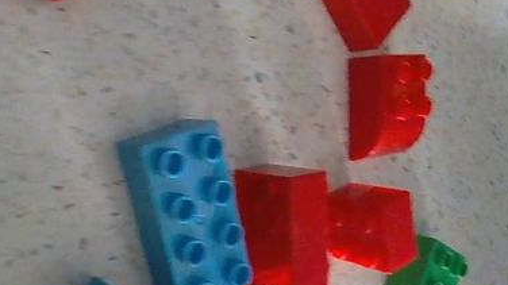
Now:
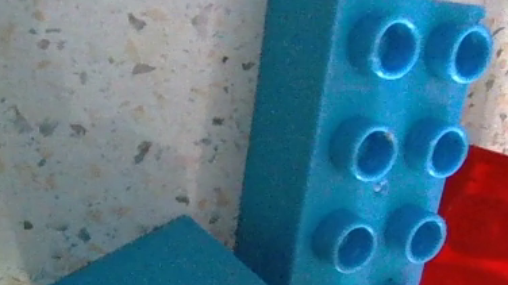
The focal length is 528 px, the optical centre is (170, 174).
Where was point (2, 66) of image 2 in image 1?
[4, 233]
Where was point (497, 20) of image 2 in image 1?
[245, 99]
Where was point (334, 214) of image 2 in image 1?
[182, 239]
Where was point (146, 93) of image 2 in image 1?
[74, 216]
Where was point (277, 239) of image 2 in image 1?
[162, 260]
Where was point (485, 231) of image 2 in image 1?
[269, 215]
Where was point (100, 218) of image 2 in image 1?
[73, 282]
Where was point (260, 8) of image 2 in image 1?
[114, 154]
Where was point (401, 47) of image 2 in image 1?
[178, 159]
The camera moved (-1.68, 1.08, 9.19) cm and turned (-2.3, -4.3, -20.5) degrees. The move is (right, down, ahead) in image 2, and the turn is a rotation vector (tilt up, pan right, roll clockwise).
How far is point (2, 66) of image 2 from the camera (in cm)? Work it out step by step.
Match in image 1: (4, 233)
Lens distortion: small
With the camera's turn undone = (4, 233) rotated by (2.3, 4.3, 20.5) degrees = (40, 158)
Shift in y = 158 - 66 = 92 px
Pixels from centre = 158 - 174 = -16 px
Depth = (focal length * move down - pixels from centre * move ahead) / shift = (528 * 1.08 - (-16) * 9.19) / 92 = (570.24 - (-147.04)) / 92 = 717.28 / 92 = 7.8 cm
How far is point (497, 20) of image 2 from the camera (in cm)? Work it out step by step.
Match in image 1: (245, 99)
Lens distortion: too large to triangulate
Depth by eye: about 11.6 cm
